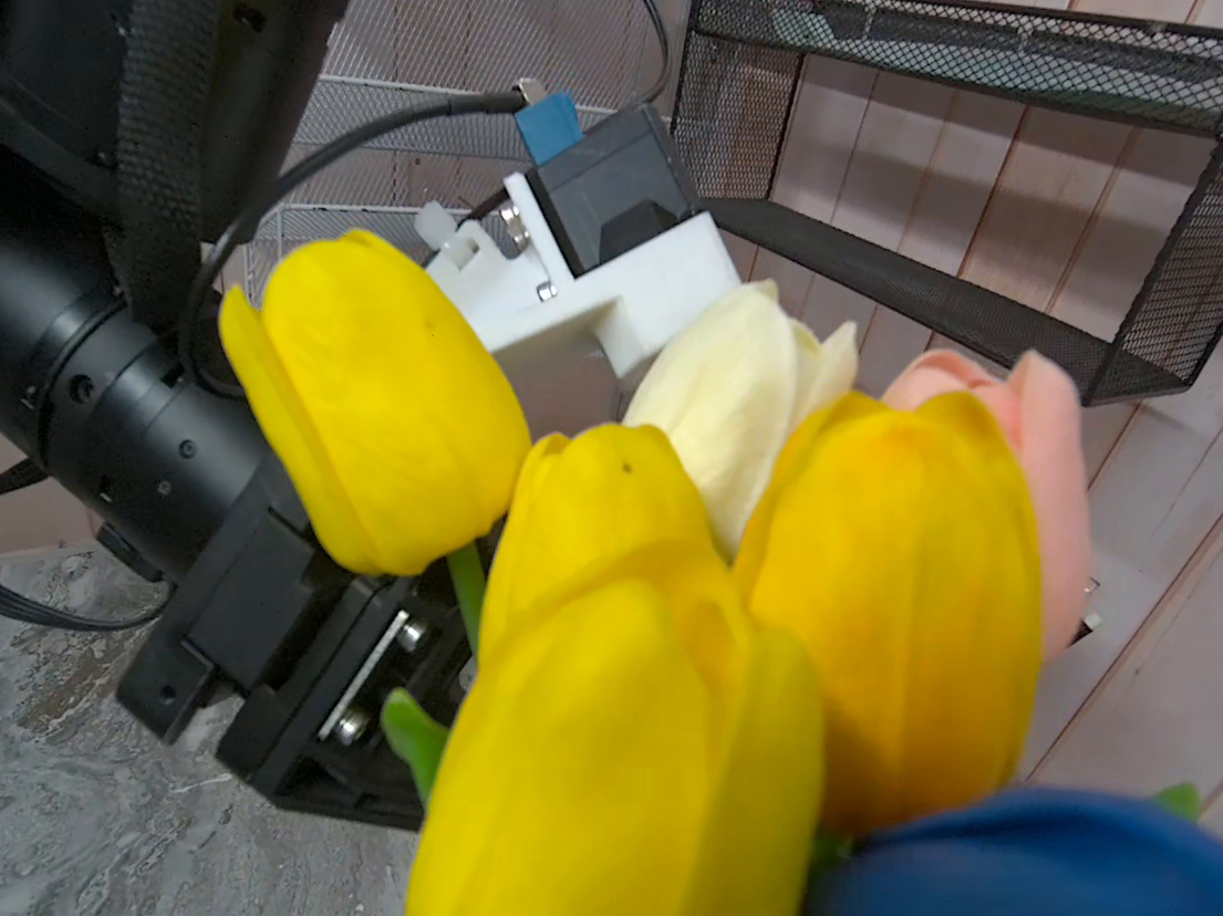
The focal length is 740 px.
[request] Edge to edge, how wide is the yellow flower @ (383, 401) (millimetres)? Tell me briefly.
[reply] The yellow flower @ (383, 401) is roughly 32 millimetres across.
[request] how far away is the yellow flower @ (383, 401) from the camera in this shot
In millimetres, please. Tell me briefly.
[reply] The yellow flower @ (383, 401) sits 101 millimetres from the camera.
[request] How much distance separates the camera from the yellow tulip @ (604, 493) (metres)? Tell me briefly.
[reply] Along the camera's viewing axis, the yellow tulip @ (604, 493) is 0.086 metres out.
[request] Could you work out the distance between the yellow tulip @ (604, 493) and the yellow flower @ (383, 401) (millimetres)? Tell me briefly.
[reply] As the crow flies, the yellow tulip @ (604, 493) to the yellow flower @ (383, 401) is 35 millimetres.
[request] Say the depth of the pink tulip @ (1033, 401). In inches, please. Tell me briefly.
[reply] Looking through the camera, the pink tulip @ (1033, 401) is about 3.7 inches away.
